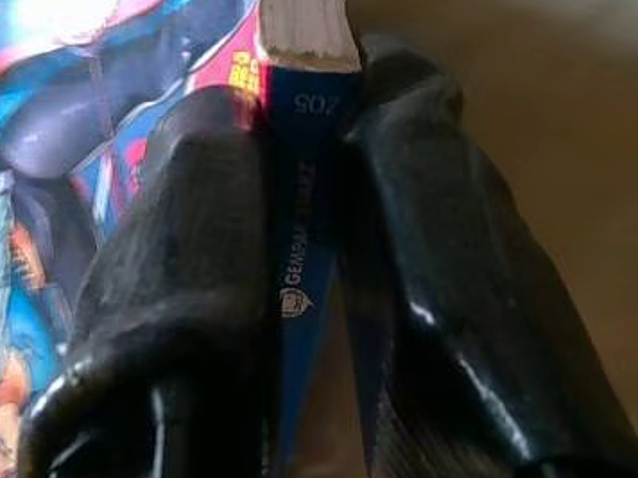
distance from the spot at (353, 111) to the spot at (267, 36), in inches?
Around 0.6 in

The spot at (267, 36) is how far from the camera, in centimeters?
Around 8.7 cm

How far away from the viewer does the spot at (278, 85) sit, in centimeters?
Around 8.0 cm

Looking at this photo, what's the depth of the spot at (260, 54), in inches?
Around 3.2 in

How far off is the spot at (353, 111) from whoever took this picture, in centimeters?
Around 8.3 cm

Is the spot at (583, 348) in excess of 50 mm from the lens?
Yes

